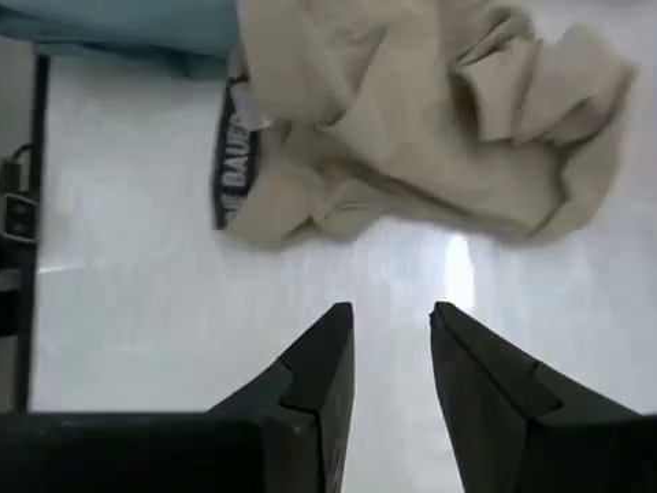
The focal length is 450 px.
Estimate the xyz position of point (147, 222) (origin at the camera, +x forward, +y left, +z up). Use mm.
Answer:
(472, 189, 25)

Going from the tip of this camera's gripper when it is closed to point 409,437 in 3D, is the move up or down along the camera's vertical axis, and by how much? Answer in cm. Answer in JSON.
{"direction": "down", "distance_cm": 16.0}

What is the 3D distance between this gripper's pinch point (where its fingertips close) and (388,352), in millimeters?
330

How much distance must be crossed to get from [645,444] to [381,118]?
1.156ft

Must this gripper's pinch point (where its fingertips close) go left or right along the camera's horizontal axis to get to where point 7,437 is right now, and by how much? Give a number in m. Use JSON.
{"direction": "left", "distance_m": 0.041}

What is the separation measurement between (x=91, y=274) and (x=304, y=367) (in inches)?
18.29

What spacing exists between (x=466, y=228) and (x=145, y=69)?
0.39 meters

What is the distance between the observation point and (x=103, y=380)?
17.55 inches

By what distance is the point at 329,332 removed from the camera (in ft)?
0.28

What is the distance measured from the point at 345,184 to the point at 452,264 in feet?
0.44

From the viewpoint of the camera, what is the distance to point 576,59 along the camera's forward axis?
0.37 metres

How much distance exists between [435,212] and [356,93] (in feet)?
0.47

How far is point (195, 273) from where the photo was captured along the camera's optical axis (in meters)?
0.46

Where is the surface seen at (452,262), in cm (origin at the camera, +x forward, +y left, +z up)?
(43.9, -12.4, -1.6)

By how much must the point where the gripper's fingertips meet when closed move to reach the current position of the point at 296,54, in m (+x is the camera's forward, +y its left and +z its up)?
(0.225, 0.039, 0.163)

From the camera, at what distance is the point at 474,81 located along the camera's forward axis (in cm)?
37.2

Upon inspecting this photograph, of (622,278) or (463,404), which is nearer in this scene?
(463,404)

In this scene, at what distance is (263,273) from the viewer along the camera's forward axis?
0.45 m

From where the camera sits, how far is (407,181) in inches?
15.43

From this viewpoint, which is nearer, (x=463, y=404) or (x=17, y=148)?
(x=463, y=404)

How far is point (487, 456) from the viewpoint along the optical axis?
69 mm

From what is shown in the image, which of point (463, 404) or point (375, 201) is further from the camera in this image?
point (375, 201)

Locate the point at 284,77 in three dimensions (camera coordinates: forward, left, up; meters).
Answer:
(0.340, 0.033, 0.129)

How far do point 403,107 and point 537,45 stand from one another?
0.14 metres

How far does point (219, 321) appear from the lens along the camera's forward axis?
0.45 meters
